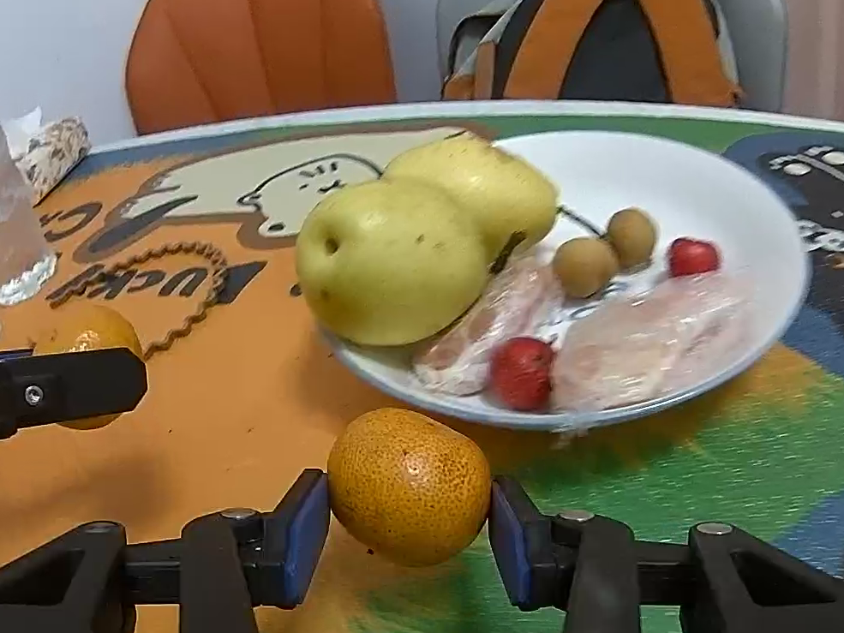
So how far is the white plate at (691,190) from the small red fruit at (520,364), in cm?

14 cm

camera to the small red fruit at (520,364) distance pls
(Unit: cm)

22 cm

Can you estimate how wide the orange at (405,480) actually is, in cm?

4 cm

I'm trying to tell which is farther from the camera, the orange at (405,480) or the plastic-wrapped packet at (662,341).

the plastic-wrapped packet

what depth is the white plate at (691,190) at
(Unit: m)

0.29 m

